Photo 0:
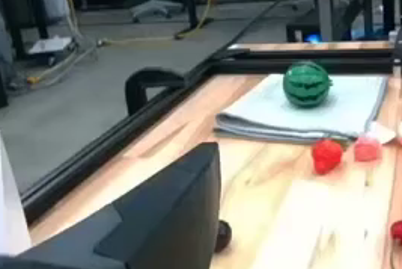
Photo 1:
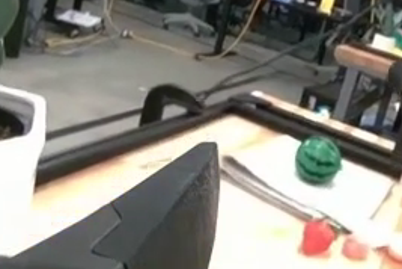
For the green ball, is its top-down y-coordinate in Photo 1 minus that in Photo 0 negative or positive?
positive
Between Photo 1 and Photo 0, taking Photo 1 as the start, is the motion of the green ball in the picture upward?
yes
